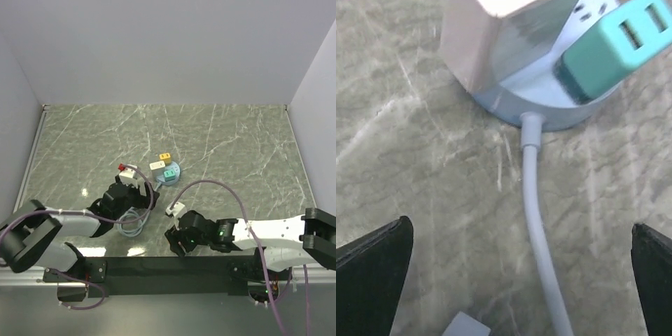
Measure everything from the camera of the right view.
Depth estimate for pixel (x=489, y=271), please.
187 mm

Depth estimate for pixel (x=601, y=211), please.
211 mm

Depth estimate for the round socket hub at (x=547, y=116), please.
200 mm

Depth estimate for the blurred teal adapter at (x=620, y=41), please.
153 mm

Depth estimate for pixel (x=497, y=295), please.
184 mm

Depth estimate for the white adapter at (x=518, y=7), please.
134 mm

